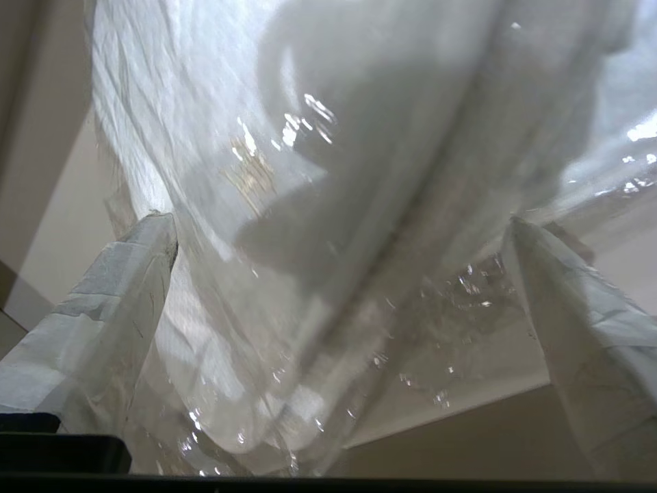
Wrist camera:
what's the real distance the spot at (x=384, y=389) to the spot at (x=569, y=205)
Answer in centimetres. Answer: 13.5 centimetres or so.
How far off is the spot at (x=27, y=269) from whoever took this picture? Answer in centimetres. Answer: 31.6 centimetres from the camera.
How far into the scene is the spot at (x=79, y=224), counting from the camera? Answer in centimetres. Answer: The spot at (x=79, y=224) sits about 27.8 centimetres away.
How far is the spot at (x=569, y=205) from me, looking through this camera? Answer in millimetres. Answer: Looks like 172 millimetres.
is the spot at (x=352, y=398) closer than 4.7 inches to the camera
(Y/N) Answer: N
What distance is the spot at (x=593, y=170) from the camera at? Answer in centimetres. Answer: Depth: 16.2 centimetres.
